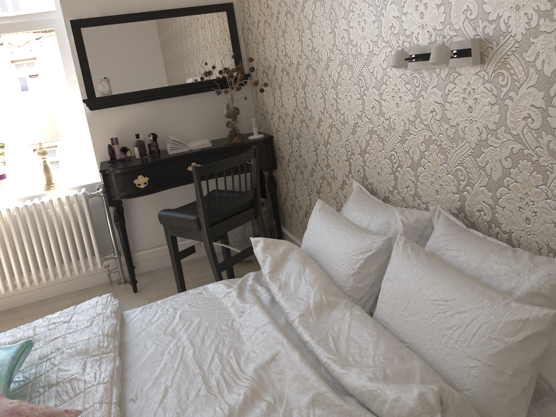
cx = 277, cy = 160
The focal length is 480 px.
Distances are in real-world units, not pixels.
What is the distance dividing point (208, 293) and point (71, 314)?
48 centimetres

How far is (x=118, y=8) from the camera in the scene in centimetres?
308

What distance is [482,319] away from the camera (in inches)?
40.9

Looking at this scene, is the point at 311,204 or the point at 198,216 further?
the point at 311,204

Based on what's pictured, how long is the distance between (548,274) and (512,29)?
589 mm

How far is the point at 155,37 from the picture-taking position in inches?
125

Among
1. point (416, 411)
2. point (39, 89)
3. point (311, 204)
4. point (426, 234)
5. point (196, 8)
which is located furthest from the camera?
point (196, 8)

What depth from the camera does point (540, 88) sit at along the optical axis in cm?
114

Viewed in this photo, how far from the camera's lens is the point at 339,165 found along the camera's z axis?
2290 millimetres

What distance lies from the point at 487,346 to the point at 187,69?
8.84 ft

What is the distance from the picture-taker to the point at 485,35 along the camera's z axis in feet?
4.15

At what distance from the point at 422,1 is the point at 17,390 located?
164 cm

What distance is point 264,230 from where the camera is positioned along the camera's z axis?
8.95ft

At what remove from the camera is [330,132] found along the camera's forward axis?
2312 millimetres

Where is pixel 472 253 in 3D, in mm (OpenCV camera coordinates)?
(514, 248, 1269)

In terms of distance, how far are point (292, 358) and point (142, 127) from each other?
232 cm

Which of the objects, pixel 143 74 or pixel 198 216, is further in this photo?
pixel 143 74

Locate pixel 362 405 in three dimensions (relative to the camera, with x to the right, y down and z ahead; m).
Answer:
(0.19, 0.55, 1.08)

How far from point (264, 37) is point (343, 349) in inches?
83.2

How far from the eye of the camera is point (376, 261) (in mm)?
1529

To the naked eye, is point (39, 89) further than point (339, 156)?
Yes

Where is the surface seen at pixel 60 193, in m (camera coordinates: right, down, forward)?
(-1.40, 0.21, 3.08)

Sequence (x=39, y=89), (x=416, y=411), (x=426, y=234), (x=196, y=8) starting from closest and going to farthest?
1. (x=416, y=411)
2. (x=426, y=234)
3. (x=39, y=89)
4. (x=196, y=8)
